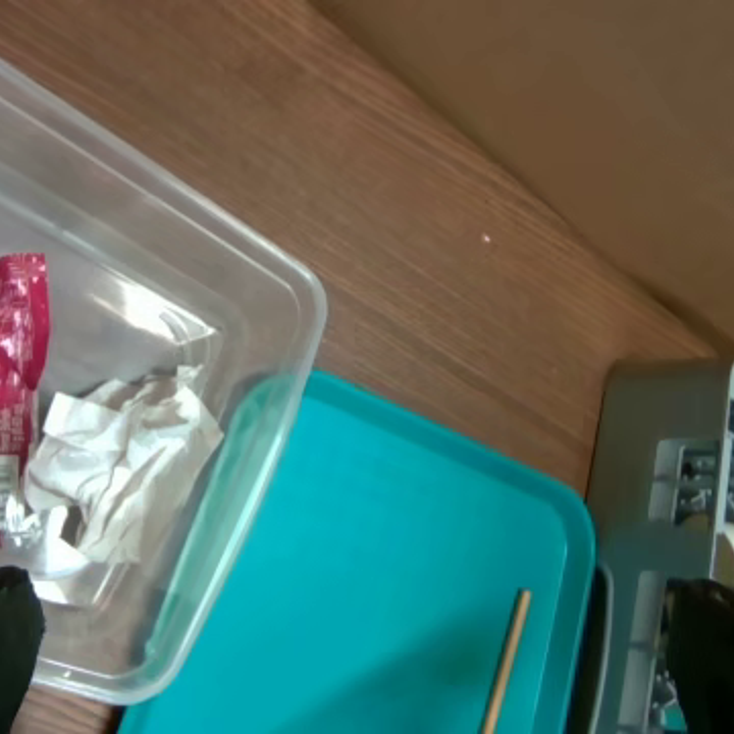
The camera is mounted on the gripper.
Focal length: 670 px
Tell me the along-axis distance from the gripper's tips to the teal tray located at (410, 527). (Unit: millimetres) 268
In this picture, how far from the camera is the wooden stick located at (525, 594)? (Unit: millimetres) 470
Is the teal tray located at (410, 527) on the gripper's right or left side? right
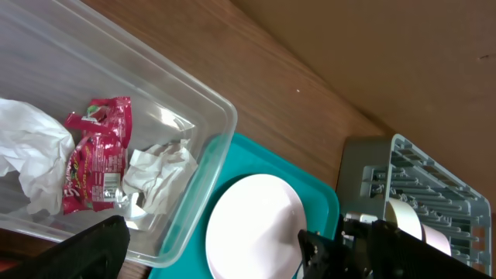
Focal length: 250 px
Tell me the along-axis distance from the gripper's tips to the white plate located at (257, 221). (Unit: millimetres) 235
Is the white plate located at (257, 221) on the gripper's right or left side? right
